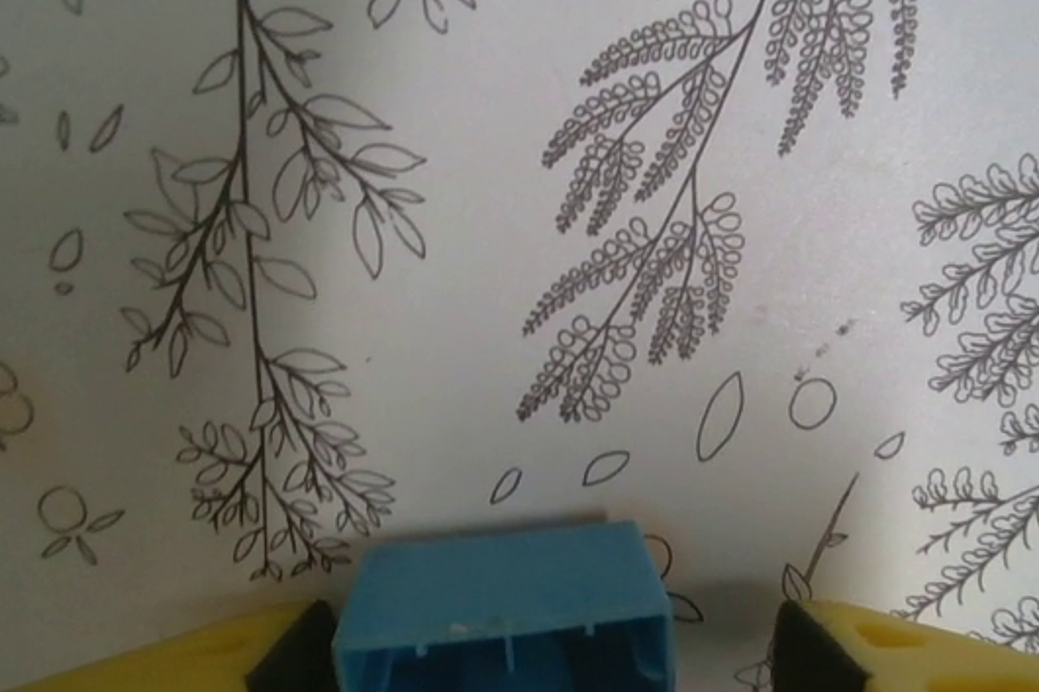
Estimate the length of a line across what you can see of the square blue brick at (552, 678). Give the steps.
Physical span ≈ 3.2 cm
Endpoints: (343, 686), (674, 674)
Span in the image = √((674 - 343)² + (686 - 674)²) = 331 px
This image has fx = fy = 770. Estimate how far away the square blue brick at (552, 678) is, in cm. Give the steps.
Depth = focal length · physical span / span in the image = 770 · 3.2 / 331 = 7.4 cm
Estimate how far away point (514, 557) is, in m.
0.083
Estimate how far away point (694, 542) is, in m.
0.095
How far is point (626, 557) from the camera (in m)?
0.081
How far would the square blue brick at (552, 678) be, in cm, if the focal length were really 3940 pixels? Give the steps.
Depth = focal length · physical span / span in the image = 3940 · 3.2 / 331 = 38.1 cm
